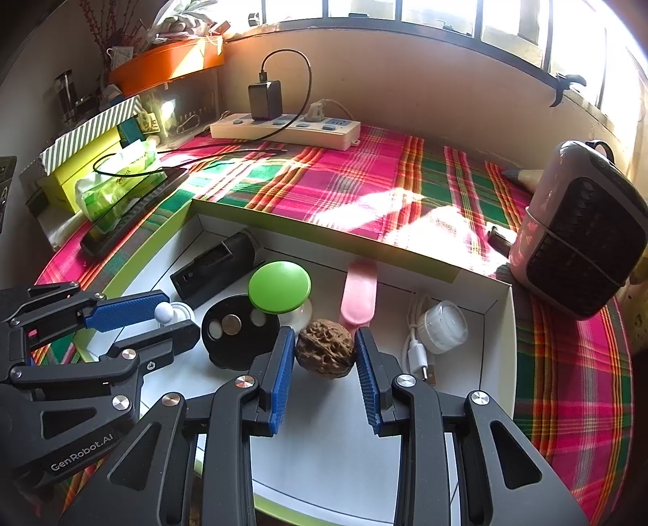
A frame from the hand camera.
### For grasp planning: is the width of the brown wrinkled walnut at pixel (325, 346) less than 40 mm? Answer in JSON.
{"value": true}

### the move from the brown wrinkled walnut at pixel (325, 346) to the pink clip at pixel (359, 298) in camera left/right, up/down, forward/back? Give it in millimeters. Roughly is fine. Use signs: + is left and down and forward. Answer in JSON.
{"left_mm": -18, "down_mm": -18, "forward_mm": 25}

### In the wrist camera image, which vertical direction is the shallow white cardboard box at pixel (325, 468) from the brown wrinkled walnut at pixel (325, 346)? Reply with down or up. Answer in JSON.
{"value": "down"}

